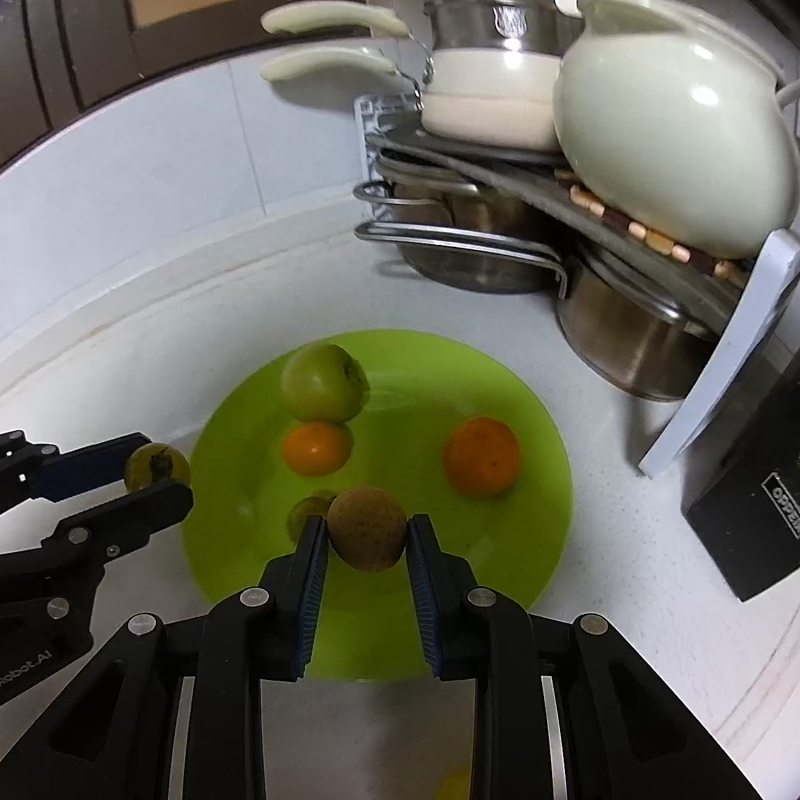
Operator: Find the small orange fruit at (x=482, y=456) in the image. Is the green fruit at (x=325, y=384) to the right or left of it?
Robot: left
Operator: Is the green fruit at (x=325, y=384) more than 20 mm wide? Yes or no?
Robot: yes
